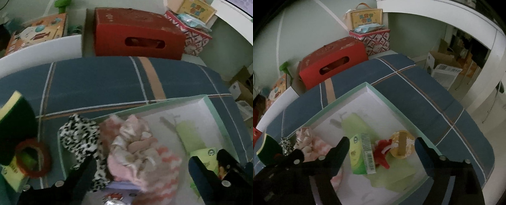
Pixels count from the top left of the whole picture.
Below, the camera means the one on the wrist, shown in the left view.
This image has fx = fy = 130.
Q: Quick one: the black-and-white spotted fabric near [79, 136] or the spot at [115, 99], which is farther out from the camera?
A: The spot at [115, 99].
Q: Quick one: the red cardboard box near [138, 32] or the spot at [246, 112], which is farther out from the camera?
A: The spot at [246, 112].
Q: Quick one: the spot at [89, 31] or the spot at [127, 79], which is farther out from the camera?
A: The spot at [89, 31].
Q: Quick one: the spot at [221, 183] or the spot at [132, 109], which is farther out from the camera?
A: The spot at [132, 109].
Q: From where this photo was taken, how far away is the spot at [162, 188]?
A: About 5.4 inches.
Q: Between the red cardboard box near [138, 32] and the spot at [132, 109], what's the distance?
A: About 12.0 inches.
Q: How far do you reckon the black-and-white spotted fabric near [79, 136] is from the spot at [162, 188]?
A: About 5.0 inches.
